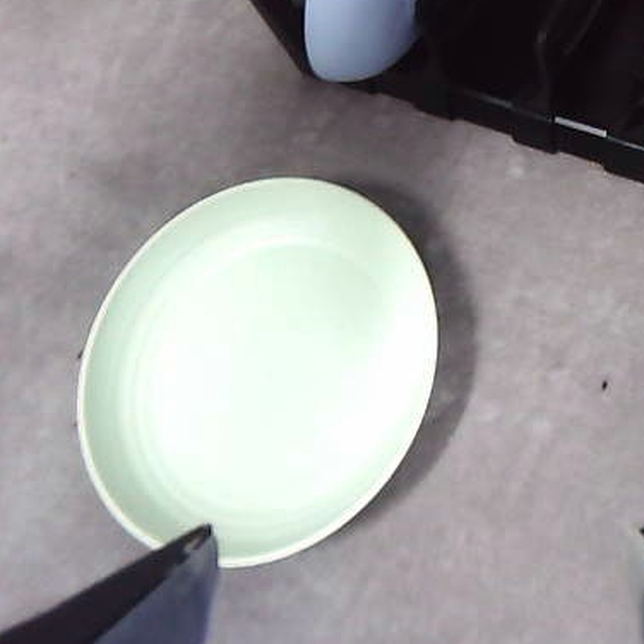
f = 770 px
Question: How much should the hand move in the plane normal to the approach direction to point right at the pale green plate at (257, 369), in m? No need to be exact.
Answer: You'd move 0.09 m left and 0.06 m down.

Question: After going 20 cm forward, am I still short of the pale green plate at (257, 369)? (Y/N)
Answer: Y.

